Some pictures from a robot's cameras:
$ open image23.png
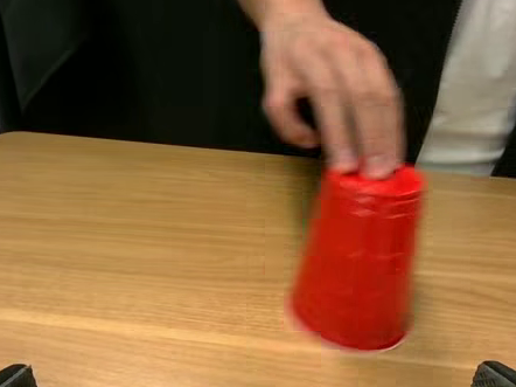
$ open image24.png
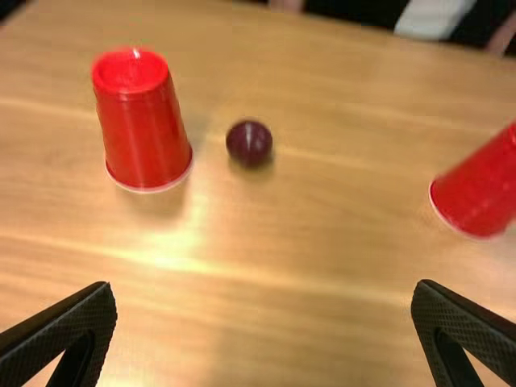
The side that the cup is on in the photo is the left.
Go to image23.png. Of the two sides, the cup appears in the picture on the right.
